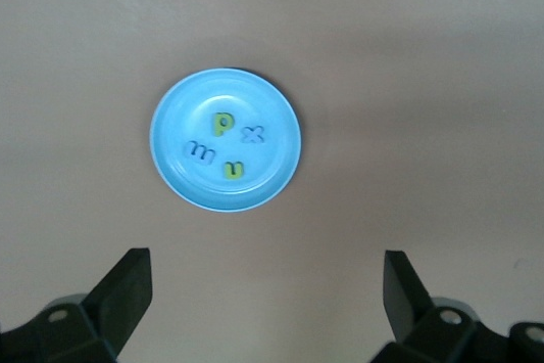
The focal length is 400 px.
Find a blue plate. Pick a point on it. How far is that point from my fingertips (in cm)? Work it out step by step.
Where the fingertips would meet: at (267, 272), depth ≈ 16.4 cm
Blue plate: at (224, 128), depth ≈ 54.2 cm
Forward = object depth − fingertip depth = 54.2 − 16.4 = 37.8 cm
Right of the fingertips ≈ -8.3 cm
Down from the fingertips ≈ -5.5 cm
Total distance = √(forward² + right² + down²) = √(37.8² + (-8.3)² + (-5.5)²) = 39.1 cm
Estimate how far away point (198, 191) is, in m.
0.557
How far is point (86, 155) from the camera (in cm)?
55.3
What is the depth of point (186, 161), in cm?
55.2
